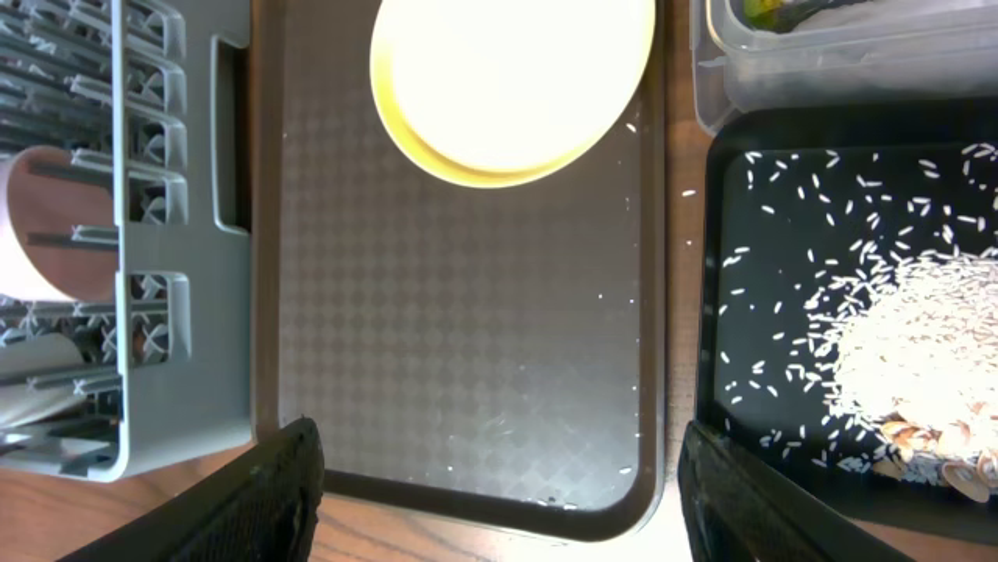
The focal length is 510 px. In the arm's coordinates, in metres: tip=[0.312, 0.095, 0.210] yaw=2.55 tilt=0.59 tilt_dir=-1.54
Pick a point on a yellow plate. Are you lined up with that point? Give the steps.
Yellow plate: at (507, 77)
Where the gripper would land: (631, 353)
Gap right in the picture ≈ -0.075 m
Gap up in the picture ≈ 0.175 m
Picture right, in the arm's axes = (cos(yaw), sin(yaw)) = (cos(2.55), sin(2.55)) = (-0.830, 0.558)
Picture up, in the arm's axes = (-sin(yaw), cos(yaw)) = (-0.558, -0.830)
Move = gap right × picture right + gap up × picture up = -0.075 × (-0.830, 0.558) + 0.175 × (-0.558, -0.830) = (-0.035, -0.187) m
Target = tip + move = (0.312, 0.095) + (-0.035, -0.187) = (0.277, -0.092) m
Length of the move = √((-0.035)² + (-0.187)²) = 0.190 m
Lined up (within 0.02 m)? 0.190 ≥ 0.02, so no
